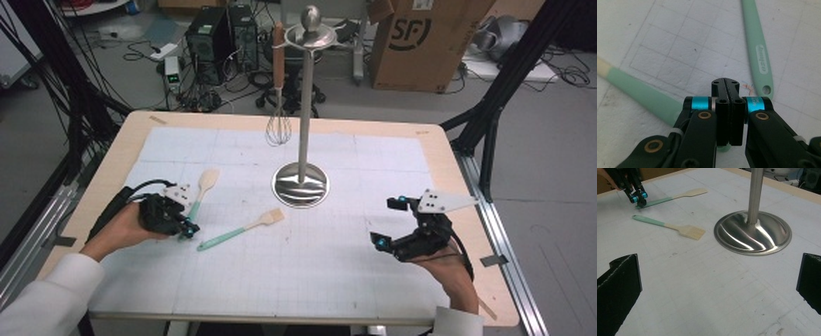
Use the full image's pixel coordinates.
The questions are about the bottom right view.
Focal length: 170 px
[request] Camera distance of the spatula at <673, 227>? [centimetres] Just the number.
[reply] 35.6
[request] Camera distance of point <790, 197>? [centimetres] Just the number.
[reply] 42.2
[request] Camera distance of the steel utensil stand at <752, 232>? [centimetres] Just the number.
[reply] 31.5
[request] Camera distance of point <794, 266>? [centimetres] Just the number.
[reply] 25.9
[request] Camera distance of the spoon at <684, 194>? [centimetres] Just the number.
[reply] 48.7
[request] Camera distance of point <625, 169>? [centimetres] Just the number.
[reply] 38.4
